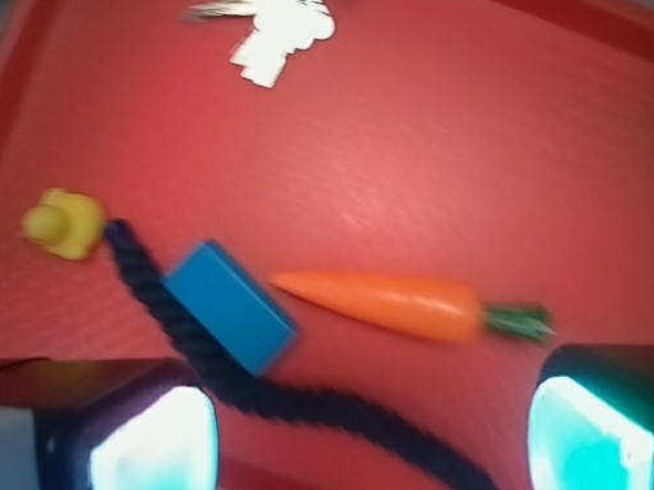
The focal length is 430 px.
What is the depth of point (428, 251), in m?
0.22
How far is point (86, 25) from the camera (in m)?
0.22
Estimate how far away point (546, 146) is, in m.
0.22
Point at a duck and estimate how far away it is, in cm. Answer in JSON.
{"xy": [65, 222], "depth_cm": 19.7}
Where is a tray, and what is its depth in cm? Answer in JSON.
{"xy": [479, 134], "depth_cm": 22.3}
